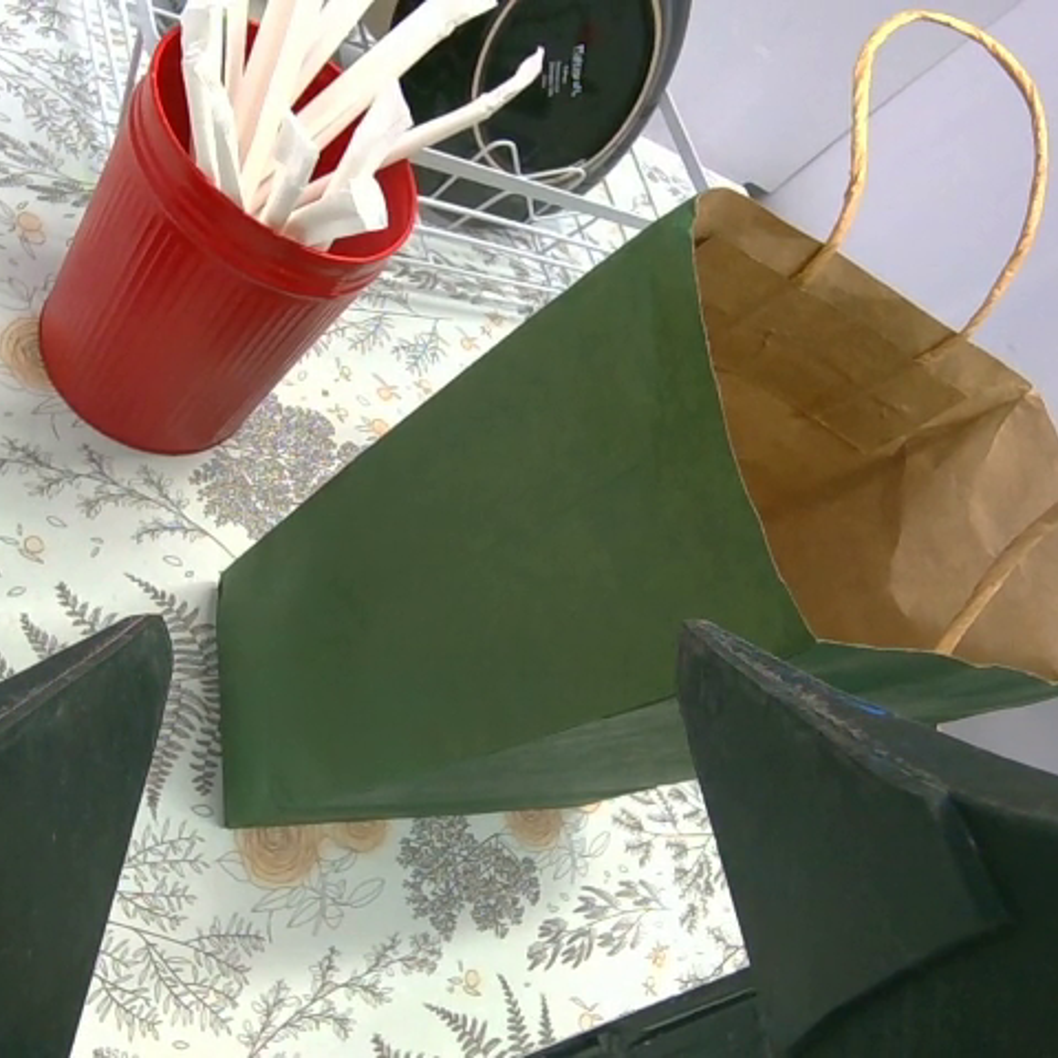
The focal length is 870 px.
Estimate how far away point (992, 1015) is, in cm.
6.8
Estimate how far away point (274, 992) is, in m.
0.344
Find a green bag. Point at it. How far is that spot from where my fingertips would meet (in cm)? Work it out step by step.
Where the fingertips would meet: pixel (420, 641), depth ≈ 14.9 cm
Green bag: pixel (448, 638), depth ≈ 25.0 cm
Forward = object depth - fingertip depth = 25.0 - 14.9 = 10.1 cm
Right of the fingertips ≈ 0.7 cm
Down from the fingertips ≈ 1.1 cm
Total distance = √(forward² + right² + down²) = √(10.1² + 0.7² + 1.1²) = 10.2 cm
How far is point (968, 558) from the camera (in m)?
0.329
